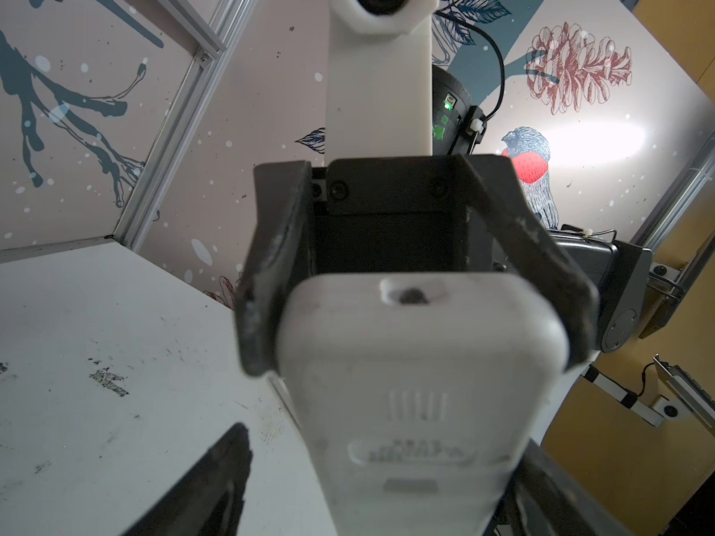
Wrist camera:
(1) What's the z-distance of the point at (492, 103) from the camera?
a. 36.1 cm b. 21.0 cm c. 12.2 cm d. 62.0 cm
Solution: d. 62.0 cm
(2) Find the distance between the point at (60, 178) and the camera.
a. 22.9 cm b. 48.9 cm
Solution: b. 48.9 cm
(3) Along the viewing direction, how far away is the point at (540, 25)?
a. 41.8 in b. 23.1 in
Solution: b. 23.1 in
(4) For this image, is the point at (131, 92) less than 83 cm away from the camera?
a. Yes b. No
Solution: a. Yes
